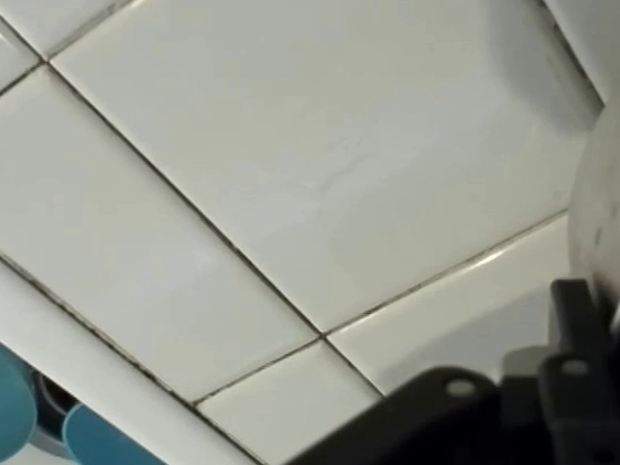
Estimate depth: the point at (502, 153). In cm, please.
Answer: 21.2
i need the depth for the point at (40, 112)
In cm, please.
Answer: 22.4
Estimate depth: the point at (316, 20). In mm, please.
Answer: 198
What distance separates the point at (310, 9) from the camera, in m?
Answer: 0.197
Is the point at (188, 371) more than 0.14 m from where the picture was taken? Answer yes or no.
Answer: yes
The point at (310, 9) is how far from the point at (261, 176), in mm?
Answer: 50
